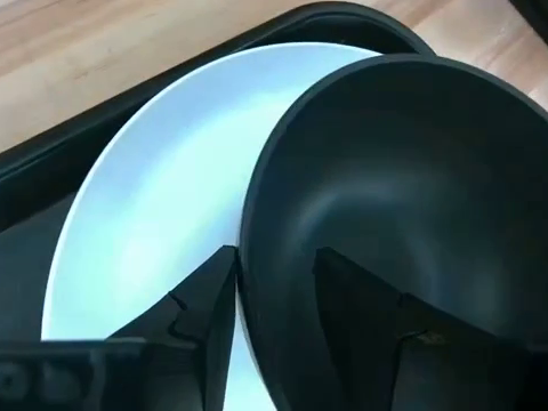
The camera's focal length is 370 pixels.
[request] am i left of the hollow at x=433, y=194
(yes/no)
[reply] yes
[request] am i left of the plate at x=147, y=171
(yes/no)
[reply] no
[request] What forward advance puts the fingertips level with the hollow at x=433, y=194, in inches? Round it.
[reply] about 2in
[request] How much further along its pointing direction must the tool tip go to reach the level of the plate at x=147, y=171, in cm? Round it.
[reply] about 6cm
